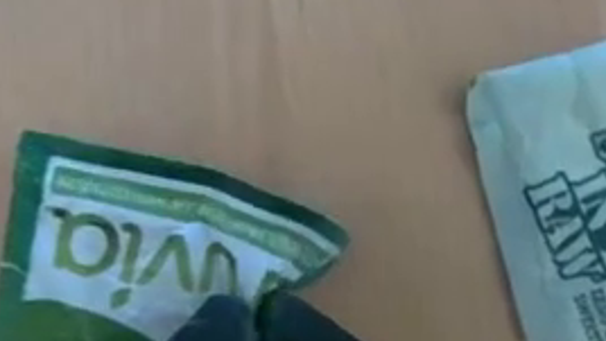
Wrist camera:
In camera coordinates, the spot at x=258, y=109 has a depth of 0.110 m.
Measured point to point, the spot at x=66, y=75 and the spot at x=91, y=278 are 0.031 m apart.
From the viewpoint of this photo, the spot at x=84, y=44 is 0.108 m away.
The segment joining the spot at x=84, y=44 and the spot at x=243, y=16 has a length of 0.024 m.
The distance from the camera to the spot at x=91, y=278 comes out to 0.104 m.
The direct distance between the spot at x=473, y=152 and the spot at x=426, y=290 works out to 0.021 m.
